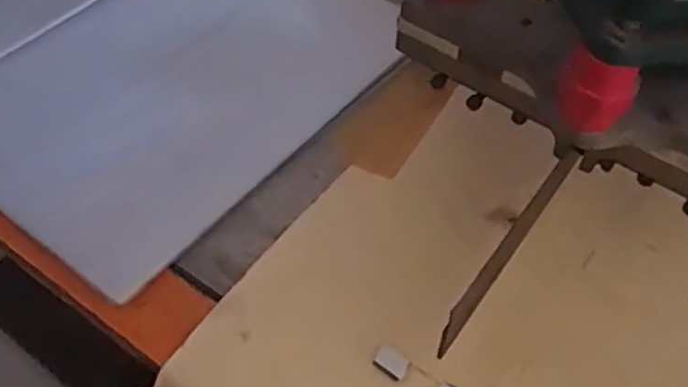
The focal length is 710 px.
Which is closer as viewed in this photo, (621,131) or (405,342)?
(621,131)

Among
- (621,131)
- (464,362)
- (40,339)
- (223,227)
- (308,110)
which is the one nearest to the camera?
(621,131)

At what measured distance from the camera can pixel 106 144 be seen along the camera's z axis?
502 millimetres

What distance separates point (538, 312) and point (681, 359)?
0.089m

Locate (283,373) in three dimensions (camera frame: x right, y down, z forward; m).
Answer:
(-0.035, 0.103, 0.412)

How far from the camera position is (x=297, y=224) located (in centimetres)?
47.1

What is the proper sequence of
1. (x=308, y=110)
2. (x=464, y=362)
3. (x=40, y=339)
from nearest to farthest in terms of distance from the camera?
(x=464, y=362) → (x=308, y=110) → (x=40, y=339)

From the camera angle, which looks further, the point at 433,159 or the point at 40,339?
the point at 40,339

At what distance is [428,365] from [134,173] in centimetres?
25.4

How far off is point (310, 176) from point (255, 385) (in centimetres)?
15.2

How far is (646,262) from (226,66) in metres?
0.337

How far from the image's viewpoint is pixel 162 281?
442 millimetres

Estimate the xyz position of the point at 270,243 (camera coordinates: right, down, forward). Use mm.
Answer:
(-48, 32, 464)

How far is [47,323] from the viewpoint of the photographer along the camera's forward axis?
1.305 metres

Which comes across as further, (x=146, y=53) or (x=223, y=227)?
(x=146, y=53)

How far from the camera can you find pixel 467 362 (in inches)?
16.01

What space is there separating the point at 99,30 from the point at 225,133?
0.152 metres

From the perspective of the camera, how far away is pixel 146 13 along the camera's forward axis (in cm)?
59.1

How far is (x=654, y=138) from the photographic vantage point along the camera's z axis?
363 millimetres

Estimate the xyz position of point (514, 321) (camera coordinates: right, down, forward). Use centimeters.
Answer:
(10.3, 7.7, 42.2)

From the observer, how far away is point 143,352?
1.396ft

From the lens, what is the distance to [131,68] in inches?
21.87

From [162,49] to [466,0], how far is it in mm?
263
